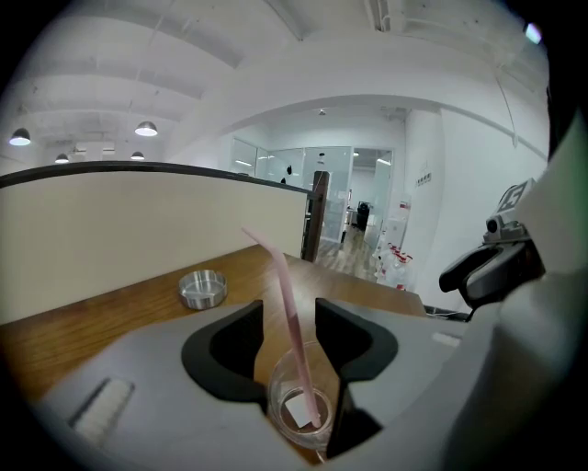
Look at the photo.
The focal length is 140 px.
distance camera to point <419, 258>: 124.3 centimetres
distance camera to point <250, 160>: 363.2 centimetres
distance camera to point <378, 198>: 304.8 centimetres
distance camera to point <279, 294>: 29.5 centimetres
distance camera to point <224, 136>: 259.3 centimetres
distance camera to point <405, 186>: 219.0 centimetres
